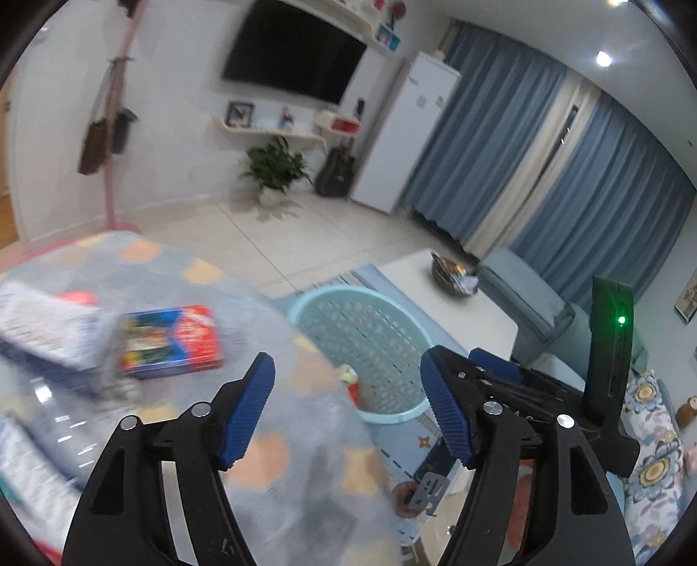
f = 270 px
From this vantage point, how far off is the white fridge @ (410, 135) in cm? Round it. Say it as you would aloud.
Two hundred eighteen centimetres.
Compute the depth of the spot at pixel (240, 191) in camera coordinates. In cm, please. Round it. Say it as you would aloud.
One hundred eighty-four centimetres.
Find the depth of the spot at pixel (479, 255). In cm, please. Round it. Say it as you would aloud.
Two hundred fifty-three centimetres.
What's the distance from my viewpoint to the spot at pixel (479, 88) in cm? Round it. Say it as you would aloud.
One hundred ninety-two centimetres.
camera distance: the spot at pixel (425, 413) less than the spot at pixel (323, 103)? Reply YES or NO.
YES.
What's the camera depth reading for the spot at pixel (133, 288) in cm? Round it. Say it as you would aloud.
Twenty-one centimetres.
Using depth, how far is the spot at pixel (323, 103) from the white fridge @ (410, 135) in cm? Round it. Say it as you would aloud.
Eighty-six centimetres.
